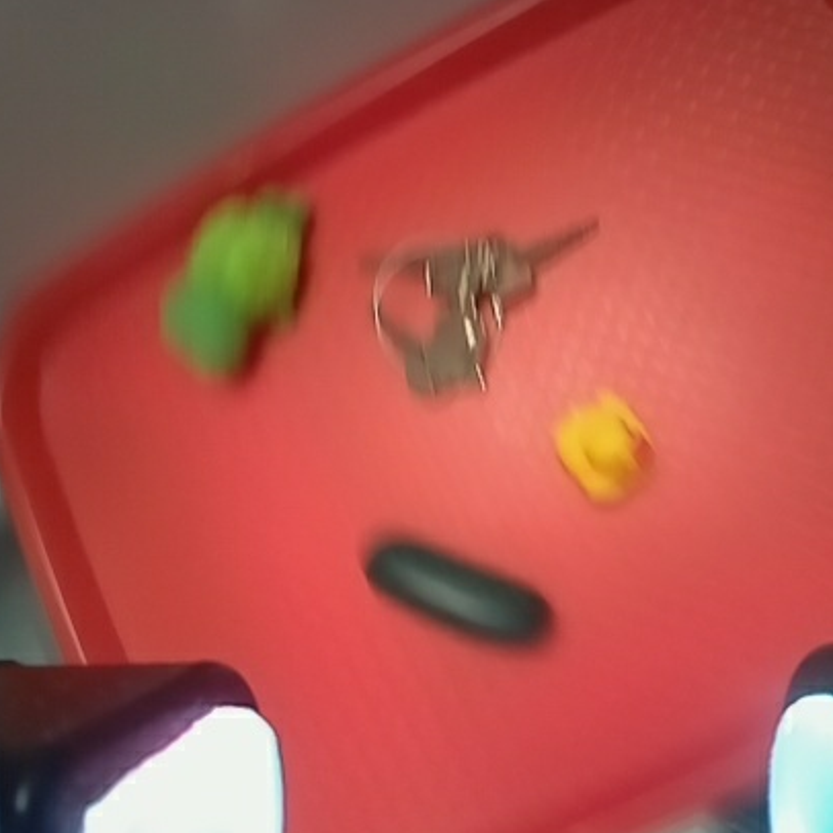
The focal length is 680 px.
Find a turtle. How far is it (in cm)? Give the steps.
Pixel: (236, 282)
Endpoints: (198, 369), (282, 193)
Apparent size = √((282 - 198)² + (369 - 193)²) = 195 px
Actual size ≈ 8.0 cm
Depth = focal length × actual size / apparent size = 680 × 8.0 / 195 = 27.9 cm
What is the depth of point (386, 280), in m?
0.27
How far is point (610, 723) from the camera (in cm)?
24.2
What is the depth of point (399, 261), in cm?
26.5
